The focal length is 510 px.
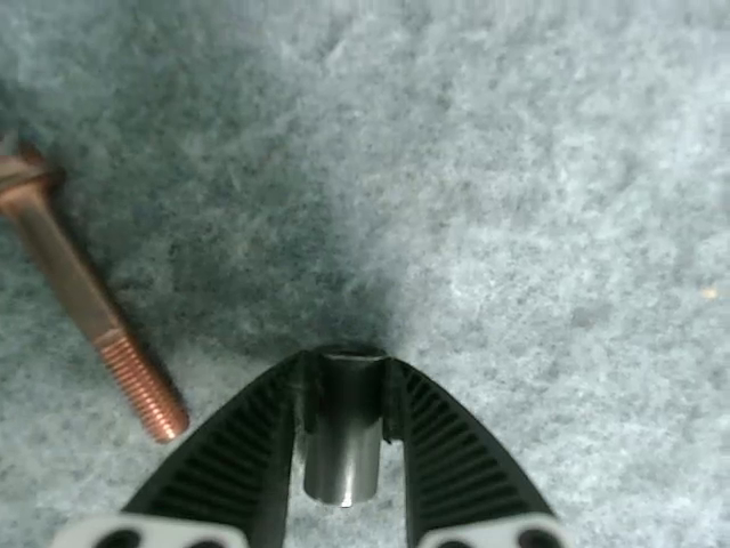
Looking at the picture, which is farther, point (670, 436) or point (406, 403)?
point (670, 436)

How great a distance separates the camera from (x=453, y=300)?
124 millimetres

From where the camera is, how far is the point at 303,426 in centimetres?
10.9

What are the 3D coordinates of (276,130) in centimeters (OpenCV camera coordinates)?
(-2.3, -3.3, 11.7)

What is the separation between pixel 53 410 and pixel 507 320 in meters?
0.11

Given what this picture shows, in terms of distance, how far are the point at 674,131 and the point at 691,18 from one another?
0.03m

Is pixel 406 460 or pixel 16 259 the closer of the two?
pixel 406 460

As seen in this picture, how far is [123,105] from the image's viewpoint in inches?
4.53

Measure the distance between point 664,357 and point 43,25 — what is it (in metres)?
0.16

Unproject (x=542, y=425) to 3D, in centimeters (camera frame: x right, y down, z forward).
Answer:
(4.1, 3.8, 12.8)

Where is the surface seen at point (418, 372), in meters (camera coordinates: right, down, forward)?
(0.009, 0.021, 0.111)

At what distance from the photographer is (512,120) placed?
4.71 inches

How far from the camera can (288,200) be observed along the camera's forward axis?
0.390 feet

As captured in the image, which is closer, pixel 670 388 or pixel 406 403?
pixel 406 403

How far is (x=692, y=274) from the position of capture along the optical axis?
0.13 metres

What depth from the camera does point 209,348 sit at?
12.2 centimetres

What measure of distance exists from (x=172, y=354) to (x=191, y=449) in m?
0.04

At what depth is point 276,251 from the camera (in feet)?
0.39

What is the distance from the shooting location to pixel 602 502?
131mm

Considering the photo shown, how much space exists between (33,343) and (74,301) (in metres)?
0.02

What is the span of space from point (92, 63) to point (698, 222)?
5.70 inches
